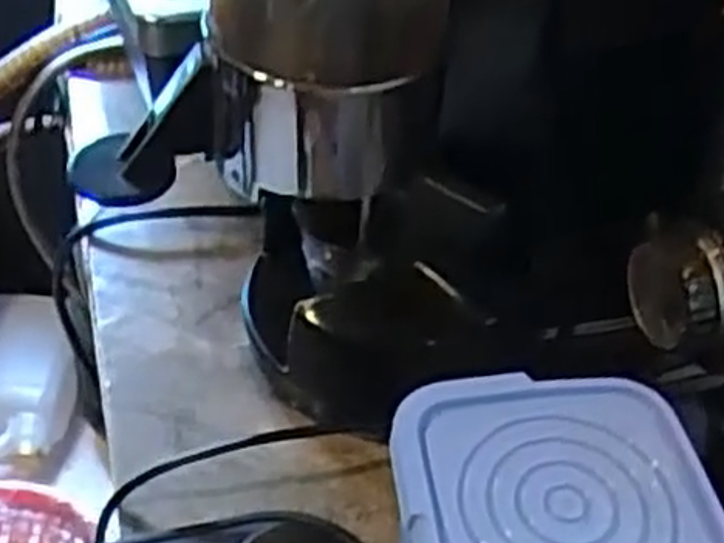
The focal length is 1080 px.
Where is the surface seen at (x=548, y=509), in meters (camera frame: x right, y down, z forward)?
(0.063, 0.080, 0.367)

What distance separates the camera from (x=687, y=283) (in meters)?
0.45

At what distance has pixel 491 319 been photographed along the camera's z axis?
1.844 feet

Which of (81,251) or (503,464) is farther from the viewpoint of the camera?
(81,251)

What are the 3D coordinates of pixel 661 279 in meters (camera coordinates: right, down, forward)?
(0.131, 0.003, 0.475)

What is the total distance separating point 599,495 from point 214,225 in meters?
0.43

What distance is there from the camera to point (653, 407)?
0.40 m

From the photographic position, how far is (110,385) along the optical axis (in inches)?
25.40

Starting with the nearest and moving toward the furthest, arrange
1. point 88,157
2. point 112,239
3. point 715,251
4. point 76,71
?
point 715,251 → point 88,157 → point 112,239 → point 76,71

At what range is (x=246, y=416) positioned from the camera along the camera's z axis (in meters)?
0.63

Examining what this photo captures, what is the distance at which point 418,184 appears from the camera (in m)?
0.52

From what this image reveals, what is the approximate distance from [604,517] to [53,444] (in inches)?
58.73

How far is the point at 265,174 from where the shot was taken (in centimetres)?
51.7

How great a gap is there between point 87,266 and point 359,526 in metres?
0.27

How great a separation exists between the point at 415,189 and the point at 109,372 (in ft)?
0.80

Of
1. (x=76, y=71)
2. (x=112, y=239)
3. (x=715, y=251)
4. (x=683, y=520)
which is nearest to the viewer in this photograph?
(x=683, y=520)

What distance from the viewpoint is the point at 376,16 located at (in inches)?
18.62

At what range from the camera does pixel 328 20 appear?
0.48 metres

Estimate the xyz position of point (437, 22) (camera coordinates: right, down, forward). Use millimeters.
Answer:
(33, -109, 471)

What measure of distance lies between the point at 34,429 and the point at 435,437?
4.722 ft

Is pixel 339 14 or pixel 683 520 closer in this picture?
pixel 683 520

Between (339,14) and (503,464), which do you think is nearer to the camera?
(503,464)

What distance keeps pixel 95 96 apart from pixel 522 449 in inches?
24.76
